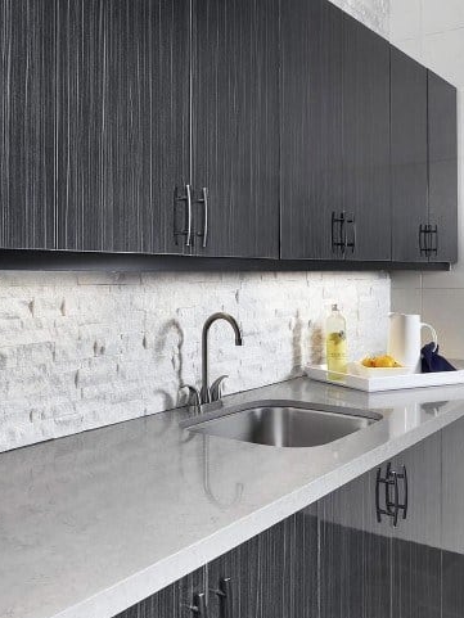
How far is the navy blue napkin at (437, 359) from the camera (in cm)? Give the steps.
Edges: (420, 368), (456, 368)
Real size ~ 13.2 cm
Size in pixels = 456 - 420 = 36 px
Focal length ~ 740 px
Depth = focal length * real size / size in pixels = 740 * 13.2 / 36 = 271.3 cm
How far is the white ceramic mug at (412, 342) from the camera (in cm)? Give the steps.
Edges: (413, 314), (413, 372)
Real size ~ 22.1 cm
Size in pixels = 372 - 314 = 58 px
Depth = focal length * real size / size in pixels = 740 * 22.1 / 58 = 282.0 cm
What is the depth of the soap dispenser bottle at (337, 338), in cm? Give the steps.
Edges: (335, 303), (335, 372)
Real size ~ 25.9 cm
Size in pixels = 372 - 303 = 69 px
Depth = focal length * real size / size in pixels = 740 * 25.9 / 69 = 277.8 cm
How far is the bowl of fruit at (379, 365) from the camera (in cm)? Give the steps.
Edges: (348, 372), (409, 368)
Real size ~ 22.1 cm
Size in pixels = sqrt((409 - 348)**2 + (372 - 368)**2) = 61 px
Depth = focal length * real size / size in pixels = 740 * 22.1 / 61 = 268.1 cm
